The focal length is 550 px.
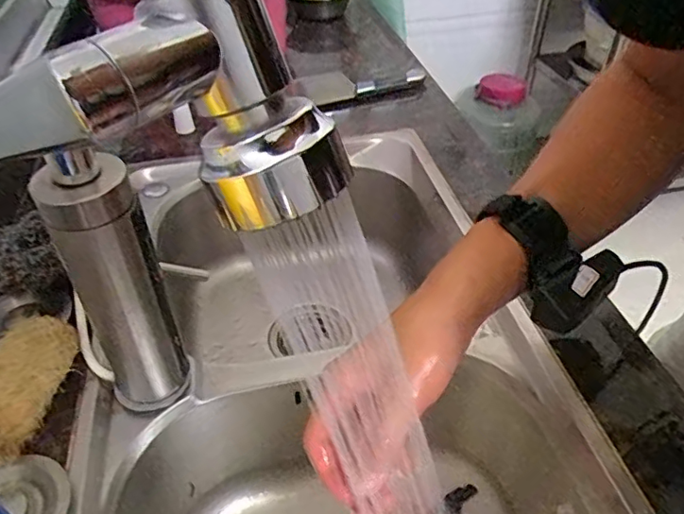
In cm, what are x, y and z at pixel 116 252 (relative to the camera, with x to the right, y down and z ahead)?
(-14.1, -0.3, 34.8)

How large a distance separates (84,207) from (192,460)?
0.287 meters

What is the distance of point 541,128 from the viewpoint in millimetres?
1911

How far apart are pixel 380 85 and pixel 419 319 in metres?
0.605

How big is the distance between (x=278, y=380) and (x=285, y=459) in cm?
13.5

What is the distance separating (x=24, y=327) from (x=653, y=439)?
0.513 metres

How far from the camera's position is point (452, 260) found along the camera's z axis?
0.376 m

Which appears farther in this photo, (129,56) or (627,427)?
(627,427)

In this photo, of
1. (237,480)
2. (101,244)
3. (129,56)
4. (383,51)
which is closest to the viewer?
(129,56)

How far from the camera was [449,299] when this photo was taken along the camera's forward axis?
36.4 centimetres

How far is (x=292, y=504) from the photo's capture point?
0.566m

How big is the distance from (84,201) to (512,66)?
6.290 ft

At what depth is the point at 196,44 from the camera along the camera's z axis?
0.538ft

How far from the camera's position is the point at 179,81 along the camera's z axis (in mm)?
163

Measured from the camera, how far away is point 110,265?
351 millimetres

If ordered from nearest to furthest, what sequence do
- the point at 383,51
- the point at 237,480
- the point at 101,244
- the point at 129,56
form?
1. the point at 129,56
2. the point at 101,244
3. the point at 237,480
4. the point at 383,51

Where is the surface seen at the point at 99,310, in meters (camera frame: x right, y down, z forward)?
(-0.169, 0.037, 0.386)

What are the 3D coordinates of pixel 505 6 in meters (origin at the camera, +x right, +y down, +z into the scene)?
(0.605, -0.926, 2.049)

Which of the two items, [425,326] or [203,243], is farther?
[203,243]

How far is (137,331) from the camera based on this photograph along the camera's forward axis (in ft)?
1.297

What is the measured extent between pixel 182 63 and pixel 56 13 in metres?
1.372

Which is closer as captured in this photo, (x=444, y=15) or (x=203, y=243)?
(x=203, y=243)

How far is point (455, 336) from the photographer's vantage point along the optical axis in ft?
1.180
